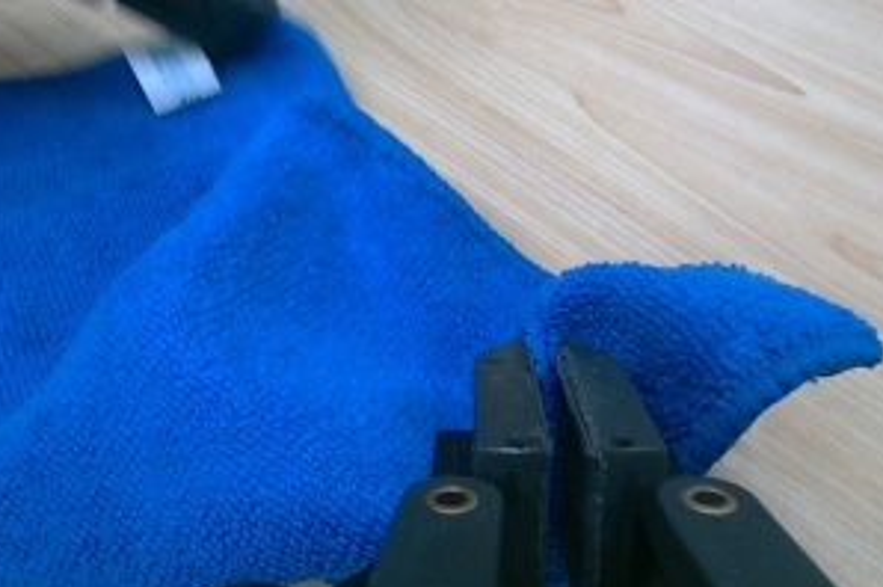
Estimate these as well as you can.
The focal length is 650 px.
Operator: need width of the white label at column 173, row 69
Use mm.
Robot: 20 mm.
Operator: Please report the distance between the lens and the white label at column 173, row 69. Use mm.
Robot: 196 mm.
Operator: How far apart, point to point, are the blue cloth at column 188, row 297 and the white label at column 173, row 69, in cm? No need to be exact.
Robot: 9 cm.
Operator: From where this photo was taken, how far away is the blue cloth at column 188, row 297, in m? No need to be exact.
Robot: 0.15 m.
